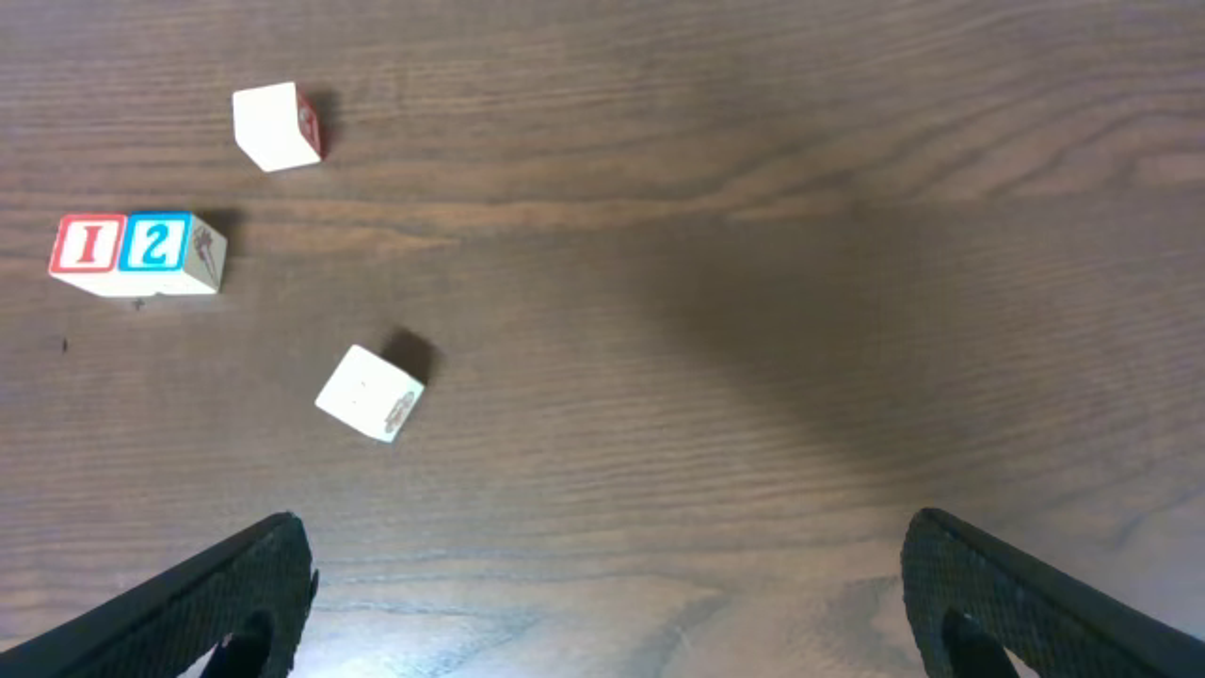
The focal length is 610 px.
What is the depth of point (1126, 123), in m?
0.336
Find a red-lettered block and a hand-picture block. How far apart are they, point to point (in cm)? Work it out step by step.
Red-lettered block: pixel (85, 255), depth ~ 27.6 cm
Hand-picture block: pixel (153, 253), depth ~ 27.6 cm
Offset across the image ~ 3.1 cm
Depth offset = 27.6 - 27.6 = 0.0 cm
Distance = sqrt(offset across the image**2 + depth offset**2) = sqrt(3.1**2 + 0.0**2) = 3.1 cm
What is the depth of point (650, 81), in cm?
33.9
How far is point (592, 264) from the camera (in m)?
0.310
